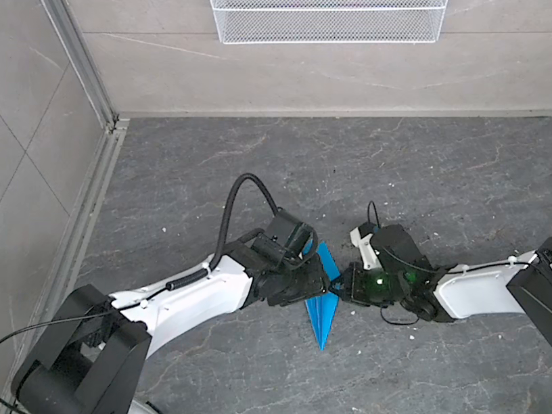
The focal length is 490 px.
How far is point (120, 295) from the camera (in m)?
0.494
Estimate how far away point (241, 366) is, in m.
0.848
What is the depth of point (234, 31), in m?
0.987
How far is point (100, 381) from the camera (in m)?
0.434
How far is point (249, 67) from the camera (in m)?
1.182
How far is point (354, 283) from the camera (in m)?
0.832
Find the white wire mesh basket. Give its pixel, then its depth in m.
(277, 5), 1.030 m
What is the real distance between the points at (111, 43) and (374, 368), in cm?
88.0
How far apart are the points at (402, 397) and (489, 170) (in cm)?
54.5
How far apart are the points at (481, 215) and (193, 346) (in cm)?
63.2
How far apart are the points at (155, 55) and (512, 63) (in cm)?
83.2
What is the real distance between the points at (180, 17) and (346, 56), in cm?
37.8
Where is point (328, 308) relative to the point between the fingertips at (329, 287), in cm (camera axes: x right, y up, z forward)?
-0.3, -3.3, -2.6
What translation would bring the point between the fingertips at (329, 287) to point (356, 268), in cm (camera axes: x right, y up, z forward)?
4.5, 5.3, -8.4
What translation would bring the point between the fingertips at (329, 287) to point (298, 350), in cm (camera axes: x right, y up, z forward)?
-5.6, -9.4, -6.7
